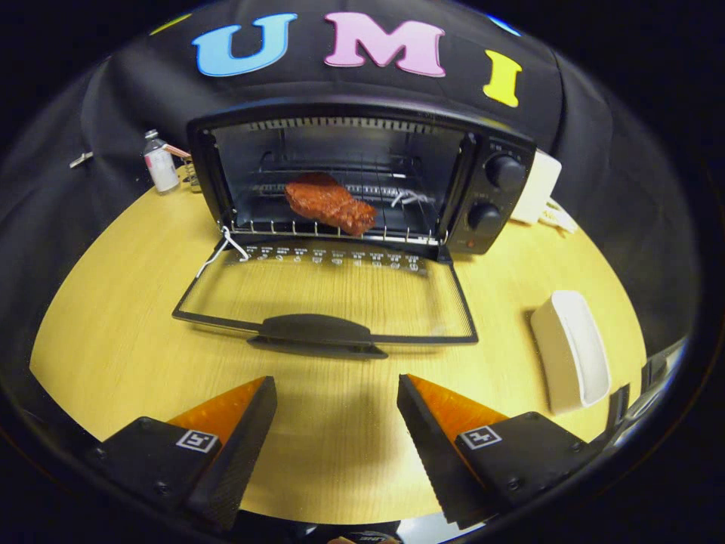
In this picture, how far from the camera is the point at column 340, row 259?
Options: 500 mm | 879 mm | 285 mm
285 mm
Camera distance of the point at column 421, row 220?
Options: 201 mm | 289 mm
289 mm
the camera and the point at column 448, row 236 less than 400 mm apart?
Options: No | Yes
Yes
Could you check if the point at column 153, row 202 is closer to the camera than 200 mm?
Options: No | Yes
No
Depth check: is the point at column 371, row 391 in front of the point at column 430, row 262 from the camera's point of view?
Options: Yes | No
Yes
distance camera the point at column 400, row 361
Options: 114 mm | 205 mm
205 mm
